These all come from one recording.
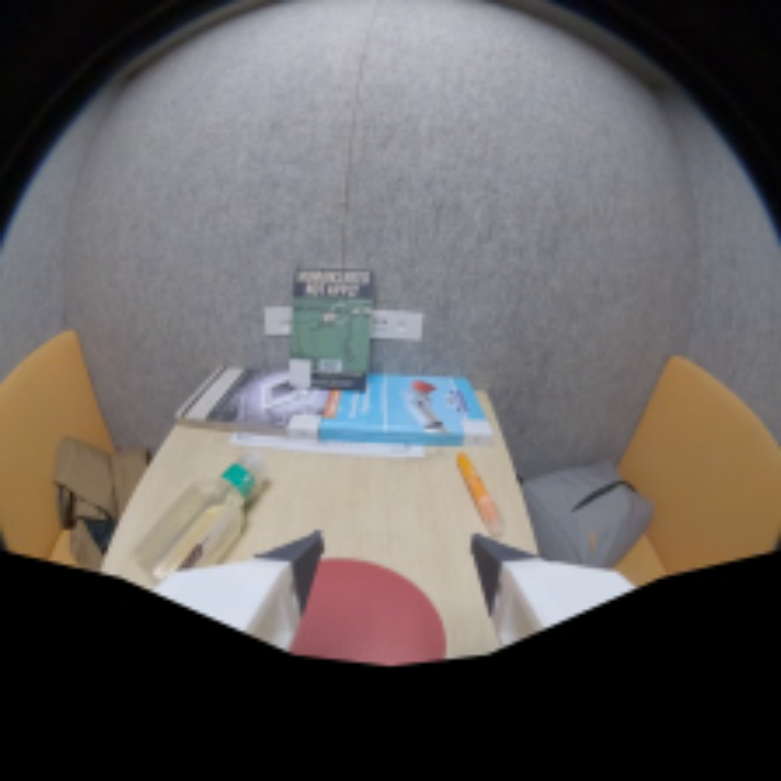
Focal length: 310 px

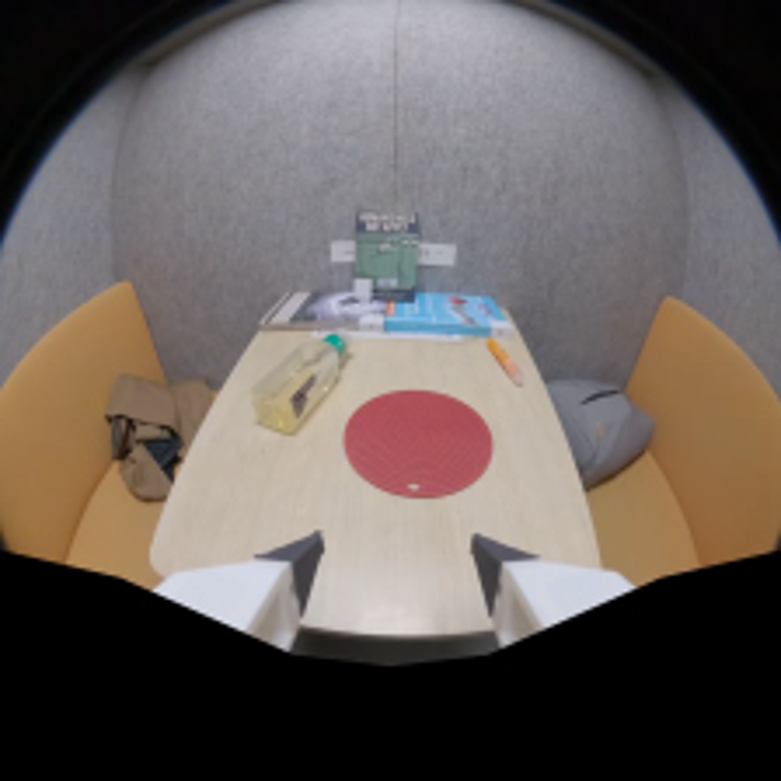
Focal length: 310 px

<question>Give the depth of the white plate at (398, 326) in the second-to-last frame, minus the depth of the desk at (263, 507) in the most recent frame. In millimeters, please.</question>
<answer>272 millimeters</answer>
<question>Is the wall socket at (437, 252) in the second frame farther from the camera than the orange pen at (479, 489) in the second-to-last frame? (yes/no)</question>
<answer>yes</answer>
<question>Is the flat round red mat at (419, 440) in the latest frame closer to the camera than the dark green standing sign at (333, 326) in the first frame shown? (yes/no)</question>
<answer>yes</answer>
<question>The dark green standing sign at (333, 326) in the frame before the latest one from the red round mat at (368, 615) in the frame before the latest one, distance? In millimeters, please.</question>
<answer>427 millimeters</answer>
